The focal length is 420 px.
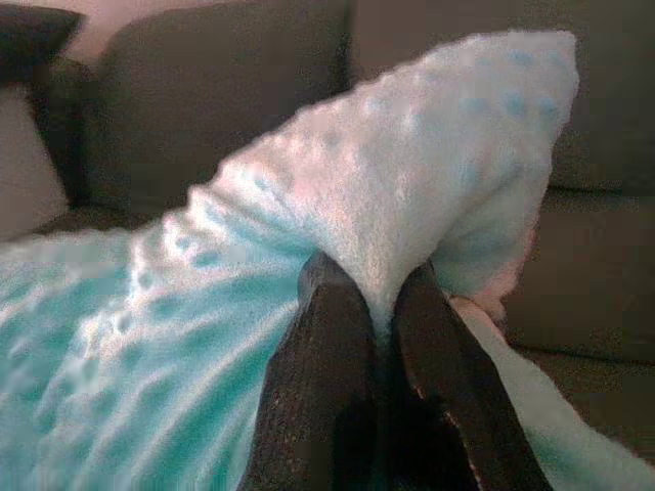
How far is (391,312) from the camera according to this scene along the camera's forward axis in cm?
7.3

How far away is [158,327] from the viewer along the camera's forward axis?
0.117 metres

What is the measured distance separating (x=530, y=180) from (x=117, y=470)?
0.409ft

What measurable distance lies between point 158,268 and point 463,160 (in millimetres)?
98

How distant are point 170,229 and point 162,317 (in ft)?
0.120

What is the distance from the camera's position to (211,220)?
0.421 ft

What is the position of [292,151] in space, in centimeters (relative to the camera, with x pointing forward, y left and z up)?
(12.1, 1.0, 2.6)

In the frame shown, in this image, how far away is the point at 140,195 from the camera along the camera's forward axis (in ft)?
2.769

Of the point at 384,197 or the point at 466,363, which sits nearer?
the point at 466,363

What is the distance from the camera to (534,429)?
0.256 feet

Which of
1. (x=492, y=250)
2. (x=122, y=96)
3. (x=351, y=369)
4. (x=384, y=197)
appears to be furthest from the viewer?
(x=122, y=96)

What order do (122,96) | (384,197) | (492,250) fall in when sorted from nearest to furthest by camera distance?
(384,197) → (492,250) → (122,96)

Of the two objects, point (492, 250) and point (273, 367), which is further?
point (492, 250)

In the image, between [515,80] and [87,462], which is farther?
[515,80]

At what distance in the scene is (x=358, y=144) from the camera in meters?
0.105

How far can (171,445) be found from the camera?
0.297 ft

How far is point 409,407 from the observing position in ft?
0.206

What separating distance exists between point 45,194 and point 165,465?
3.333ft

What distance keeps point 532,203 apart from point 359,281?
0.204 feet

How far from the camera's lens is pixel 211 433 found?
0.297 ft

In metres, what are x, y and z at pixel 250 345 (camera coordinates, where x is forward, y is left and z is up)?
(0.098, 0.018, -0.025)

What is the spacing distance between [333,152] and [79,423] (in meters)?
0.101

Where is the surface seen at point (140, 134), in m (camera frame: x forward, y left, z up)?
(0.806, 0.366, 0.209)
